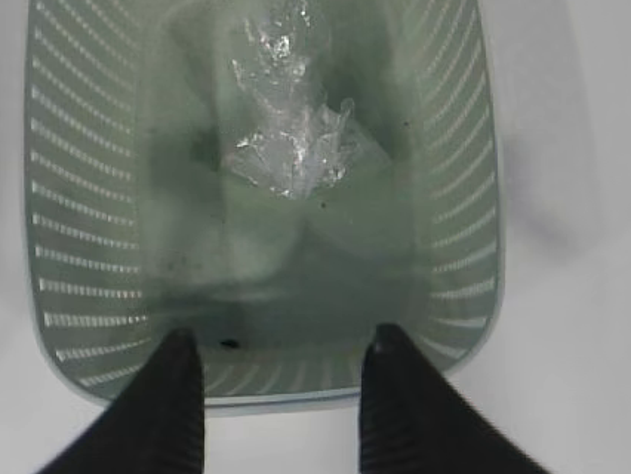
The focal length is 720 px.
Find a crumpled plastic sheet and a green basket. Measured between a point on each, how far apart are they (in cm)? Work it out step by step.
Crumpled plastic sheet: pixel (289, 135), depth ≈ 29.0 cm
Green basket: pixel (67, 240), depth ≈ 26.1 cm
Gap across the image ≈ 9.0 cm
Depth gap = 29.0 - 26.1 = 2.9 cm
Straight-line distance = sqrt(gap across the image^2 + depth gap^2) = sqrt(9.0^2 + 2.9^2) = 9.5 cm
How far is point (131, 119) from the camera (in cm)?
33.1
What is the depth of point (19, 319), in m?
0.324
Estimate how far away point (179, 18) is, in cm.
34.7
